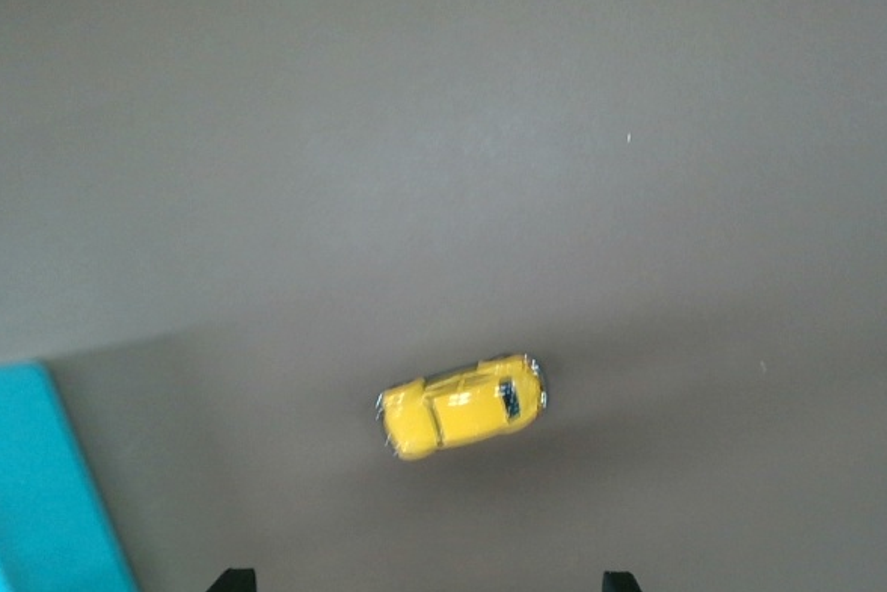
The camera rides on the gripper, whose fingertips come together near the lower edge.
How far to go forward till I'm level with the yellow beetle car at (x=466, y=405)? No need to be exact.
0.20 meters.
